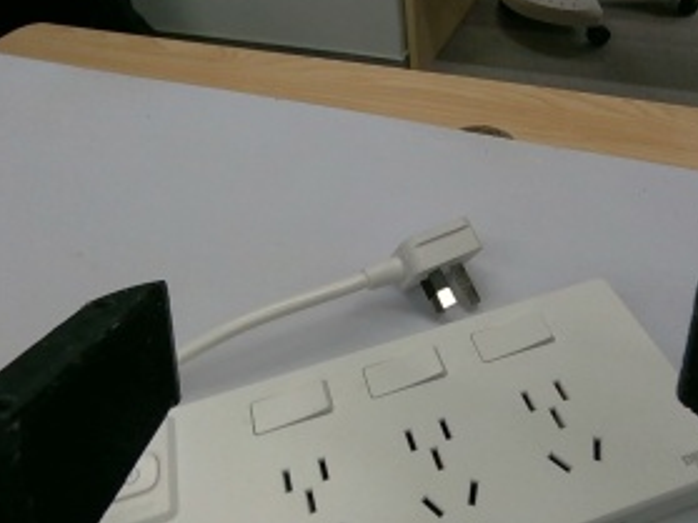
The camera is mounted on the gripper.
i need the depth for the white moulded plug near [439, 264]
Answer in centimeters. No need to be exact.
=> Approximately 23 cm.
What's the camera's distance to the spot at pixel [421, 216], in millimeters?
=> Approximately 293 mm.
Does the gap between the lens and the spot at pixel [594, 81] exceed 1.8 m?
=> No.
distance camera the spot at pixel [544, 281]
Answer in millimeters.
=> Approximately 252 mm.
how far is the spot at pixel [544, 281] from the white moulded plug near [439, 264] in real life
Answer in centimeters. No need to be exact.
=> Approximately 6 cm.
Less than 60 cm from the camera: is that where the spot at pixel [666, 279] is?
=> Yes.
